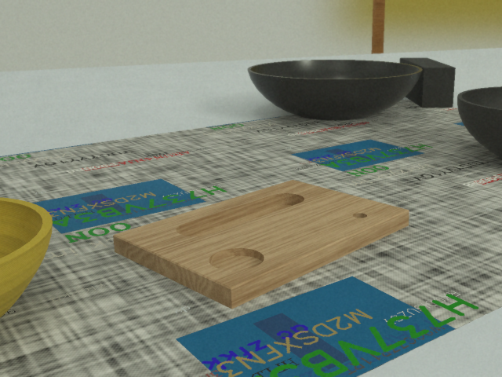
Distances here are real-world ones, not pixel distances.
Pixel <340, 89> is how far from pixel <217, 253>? 27.7 centimetres
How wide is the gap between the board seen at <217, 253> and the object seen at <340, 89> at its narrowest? 17.0 centimetres
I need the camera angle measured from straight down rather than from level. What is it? 73 degrees
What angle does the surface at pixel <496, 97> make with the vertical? 11 degrees
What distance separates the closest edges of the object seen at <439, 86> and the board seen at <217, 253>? 29.4 centimetres
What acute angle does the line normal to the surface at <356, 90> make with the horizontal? 27 degrees
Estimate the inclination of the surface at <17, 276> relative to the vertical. 24 degrees
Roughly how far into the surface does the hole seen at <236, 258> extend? 0.3 centimetres
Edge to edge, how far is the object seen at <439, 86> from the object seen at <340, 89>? 1.2 centimetres
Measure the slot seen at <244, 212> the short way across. 1.9 centimetres
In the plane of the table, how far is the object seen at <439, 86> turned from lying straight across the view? 90 degrees
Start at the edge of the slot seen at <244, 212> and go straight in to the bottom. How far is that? 0.6 centimetres
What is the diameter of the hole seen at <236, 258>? 2.1 centimetres
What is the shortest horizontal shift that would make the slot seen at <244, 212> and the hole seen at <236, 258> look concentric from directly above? 5.3 centimetres
